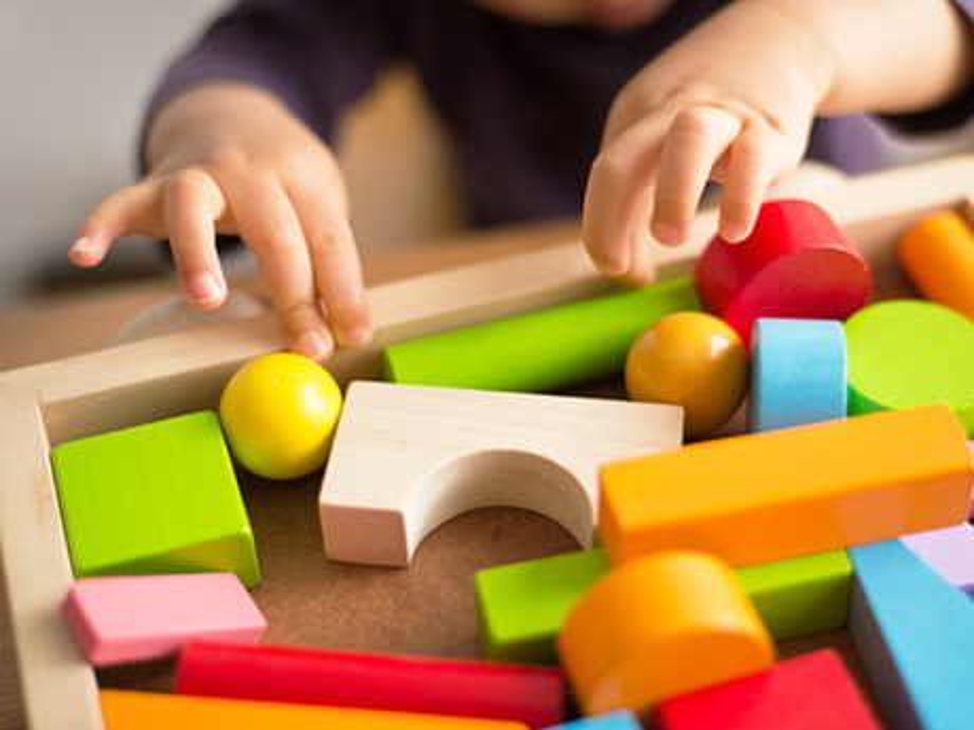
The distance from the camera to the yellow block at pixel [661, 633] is 26.3 centimetres.
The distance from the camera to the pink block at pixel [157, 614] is 29.5 centimetres.
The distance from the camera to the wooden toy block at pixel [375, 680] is 28.7 centimetres.
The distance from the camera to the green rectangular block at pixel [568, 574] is 30.3 centimetres.
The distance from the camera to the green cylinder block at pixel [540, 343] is 36.6 centimetres.
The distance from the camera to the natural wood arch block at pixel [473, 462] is 33.0 centimetres.
